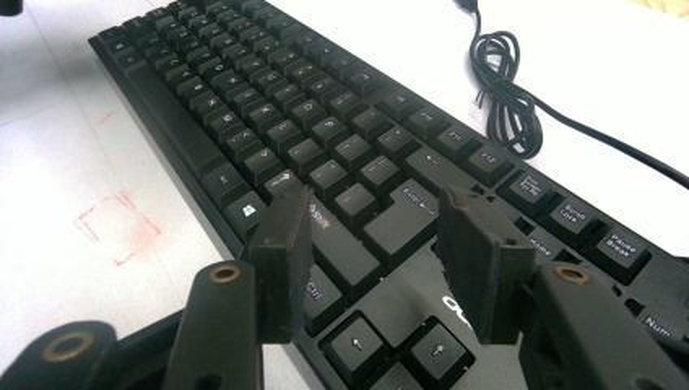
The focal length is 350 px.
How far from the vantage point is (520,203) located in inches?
5.80

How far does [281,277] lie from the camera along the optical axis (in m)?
0.073

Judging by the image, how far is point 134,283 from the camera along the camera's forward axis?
0.157 metres

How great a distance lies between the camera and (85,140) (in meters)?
0.216

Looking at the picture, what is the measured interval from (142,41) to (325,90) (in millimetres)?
151

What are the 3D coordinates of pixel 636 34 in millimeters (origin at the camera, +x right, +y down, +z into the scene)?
(214, -117, 257)

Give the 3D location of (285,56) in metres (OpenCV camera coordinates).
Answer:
(-0.037, -0.087, 0.221)

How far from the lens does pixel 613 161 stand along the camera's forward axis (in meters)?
0.184

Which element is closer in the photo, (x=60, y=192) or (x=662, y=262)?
(x=662, y=262)

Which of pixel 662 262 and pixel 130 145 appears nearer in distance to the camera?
pixel 662 262

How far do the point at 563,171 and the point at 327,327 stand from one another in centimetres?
14.4

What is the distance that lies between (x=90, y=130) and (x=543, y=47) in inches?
12.32

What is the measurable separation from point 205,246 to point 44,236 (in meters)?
0.085

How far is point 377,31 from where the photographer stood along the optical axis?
275mm

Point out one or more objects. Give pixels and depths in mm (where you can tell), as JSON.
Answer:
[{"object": "keys", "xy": [285, 104], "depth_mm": 194}, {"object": "cable", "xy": [502, 98]}]

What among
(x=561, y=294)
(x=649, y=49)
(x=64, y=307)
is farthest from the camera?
(x=649, y=49)

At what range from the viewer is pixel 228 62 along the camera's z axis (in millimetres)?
228

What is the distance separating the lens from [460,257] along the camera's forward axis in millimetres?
87
